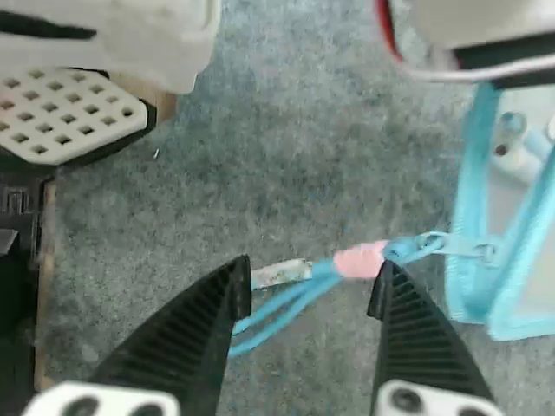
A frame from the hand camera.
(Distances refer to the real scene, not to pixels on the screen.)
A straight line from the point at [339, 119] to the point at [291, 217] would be 0.07 metres long.
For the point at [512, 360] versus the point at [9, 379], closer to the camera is the point at [9, 379].
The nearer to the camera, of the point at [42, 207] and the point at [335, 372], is the point at [42, 207].
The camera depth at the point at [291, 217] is 0.23 metres.
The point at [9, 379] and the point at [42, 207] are 0.08 metres apart.
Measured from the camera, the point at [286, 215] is 0.23 metres away.
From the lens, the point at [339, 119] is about 0.23 metres away.
